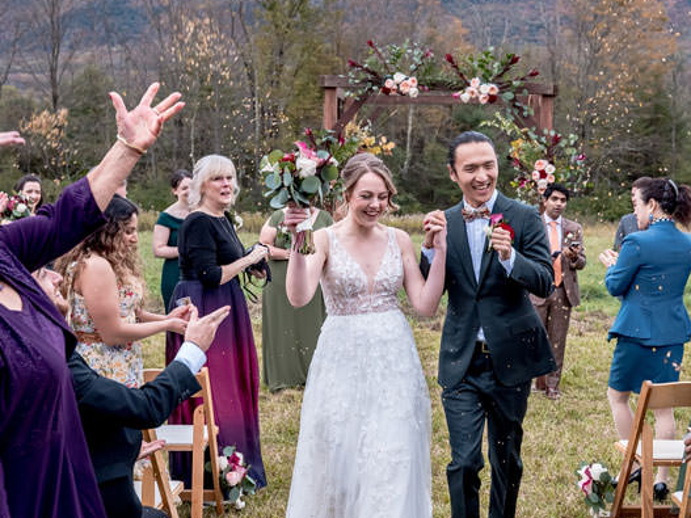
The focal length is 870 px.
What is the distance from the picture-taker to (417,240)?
71.4 feet

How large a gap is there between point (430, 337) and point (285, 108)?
2399 centimetres

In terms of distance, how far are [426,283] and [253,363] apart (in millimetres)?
2123

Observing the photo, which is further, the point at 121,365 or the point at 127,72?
the point at 127,72

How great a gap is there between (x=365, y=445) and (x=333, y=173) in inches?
59.2

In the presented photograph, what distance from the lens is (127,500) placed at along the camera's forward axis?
11.4 feet

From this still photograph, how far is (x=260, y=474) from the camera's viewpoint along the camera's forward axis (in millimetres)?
6239

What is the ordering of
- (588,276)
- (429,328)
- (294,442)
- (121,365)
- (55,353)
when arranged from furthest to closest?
(588,276)
(429,328)
(294,442)
(121,365)
(55,353)

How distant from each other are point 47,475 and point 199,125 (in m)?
30.5

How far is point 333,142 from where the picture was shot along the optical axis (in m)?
5.10

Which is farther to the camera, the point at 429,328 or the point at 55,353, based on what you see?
the point at 429,328

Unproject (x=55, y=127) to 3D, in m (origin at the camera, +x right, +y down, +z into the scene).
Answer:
(-9.40, -4.28, 29.61)

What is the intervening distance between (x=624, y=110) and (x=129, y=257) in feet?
103

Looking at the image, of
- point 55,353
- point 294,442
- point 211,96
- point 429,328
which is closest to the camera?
point 55,353

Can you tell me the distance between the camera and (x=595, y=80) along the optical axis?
3460 cm

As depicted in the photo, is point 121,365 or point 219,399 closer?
point 121,365

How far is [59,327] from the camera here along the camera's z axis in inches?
104

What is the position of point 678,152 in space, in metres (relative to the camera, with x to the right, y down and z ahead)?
(13.75, -4.41, 34.69)

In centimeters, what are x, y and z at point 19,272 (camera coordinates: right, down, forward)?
(-94, 4, 261)

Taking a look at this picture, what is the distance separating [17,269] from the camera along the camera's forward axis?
8.63ft

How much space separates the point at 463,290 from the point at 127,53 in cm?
3502

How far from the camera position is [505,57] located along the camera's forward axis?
7.47m

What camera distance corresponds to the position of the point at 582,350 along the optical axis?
10452 millimetres
